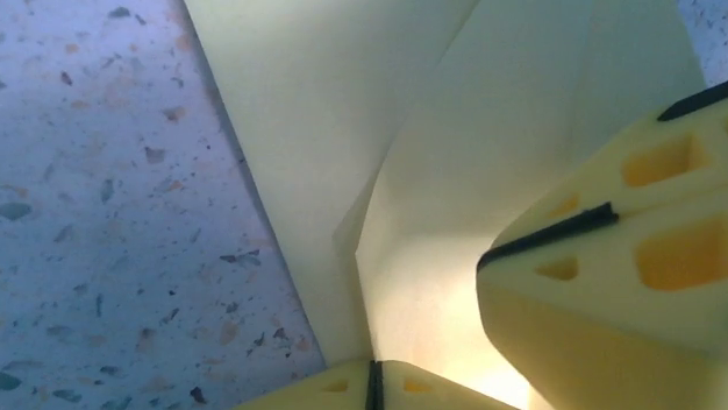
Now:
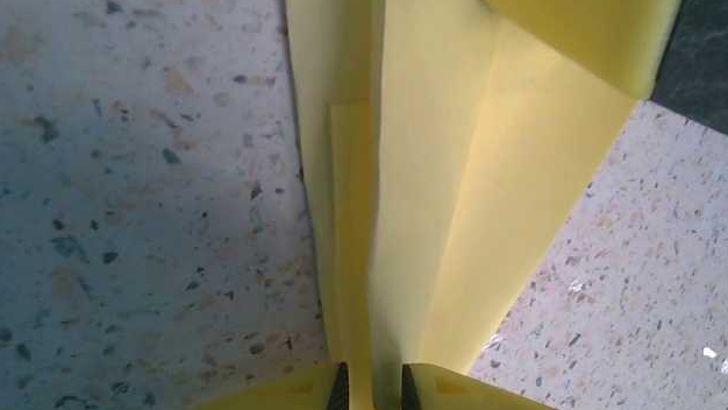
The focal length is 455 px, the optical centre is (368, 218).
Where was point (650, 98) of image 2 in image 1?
moved
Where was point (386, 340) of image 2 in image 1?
moved
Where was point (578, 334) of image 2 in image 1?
out of view
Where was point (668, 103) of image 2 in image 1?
moved
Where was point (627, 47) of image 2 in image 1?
out of view
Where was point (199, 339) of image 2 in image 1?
moved
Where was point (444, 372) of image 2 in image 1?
on the gripper
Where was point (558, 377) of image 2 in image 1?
out of view
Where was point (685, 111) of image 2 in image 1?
moved
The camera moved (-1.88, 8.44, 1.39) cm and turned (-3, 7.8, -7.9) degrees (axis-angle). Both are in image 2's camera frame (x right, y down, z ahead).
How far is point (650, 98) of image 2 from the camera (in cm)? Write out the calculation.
Same point in image 1: it moved, so can't triangulate
Estimated depth ≈ 7.4 cm
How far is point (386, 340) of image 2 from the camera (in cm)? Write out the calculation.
Same point in image 1: it moved, so can't triangulate
Estimated depth ≈ 9.8 cm
